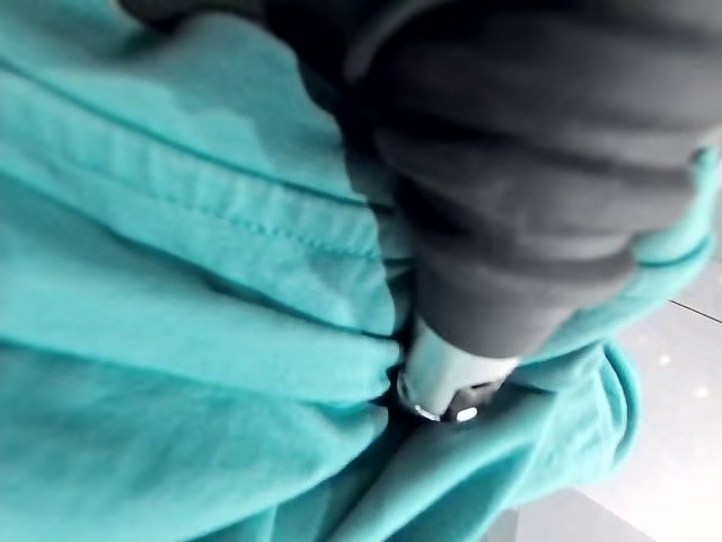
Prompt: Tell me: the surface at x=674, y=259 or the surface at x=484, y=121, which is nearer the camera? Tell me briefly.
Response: The nearer one is the surface at x=484, y=121.

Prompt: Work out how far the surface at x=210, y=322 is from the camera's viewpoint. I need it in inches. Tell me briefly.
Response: Close to 3.3 inches.

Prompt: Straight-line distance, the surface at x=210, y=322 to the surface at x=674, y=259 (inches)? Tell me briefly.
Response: I get 4.8 inches.

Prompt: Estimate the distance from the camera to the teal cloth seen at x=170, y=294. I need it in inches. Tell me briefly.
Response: Estimated at 3.3 inches.

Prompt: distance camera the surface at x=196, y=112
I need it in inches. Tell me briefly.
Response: Roughly 3.0 inches.

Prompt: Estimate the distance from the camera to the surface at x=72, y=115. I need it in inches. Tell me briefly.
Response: Maybe 2.9 inches.

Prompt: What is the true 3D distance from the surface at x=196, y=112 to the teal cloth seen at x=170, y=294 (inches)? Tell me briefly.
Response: Looks like 1.7 inches.

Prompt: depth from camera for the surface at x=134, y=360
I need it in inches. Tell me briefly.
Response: 3.4 inches from the camera.

